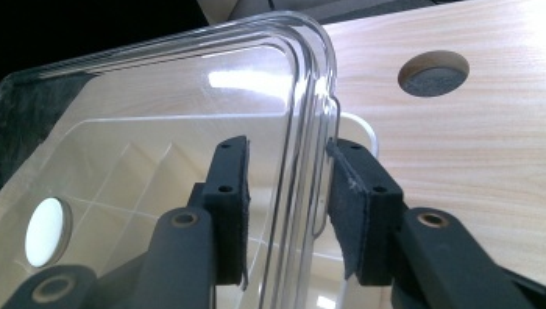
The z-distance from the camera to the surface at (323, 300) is 20.5 centimeters.
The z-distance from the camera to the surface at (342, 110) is 28.3 centimeters.
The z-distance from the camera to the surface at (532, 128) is 20.9 centimeters.
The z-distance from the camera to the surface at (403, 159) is 23.5 centimeters.
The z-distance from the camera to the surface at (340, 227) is 9.1 centimeters.
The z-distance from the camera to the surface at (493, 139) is 21.6 centimeters.
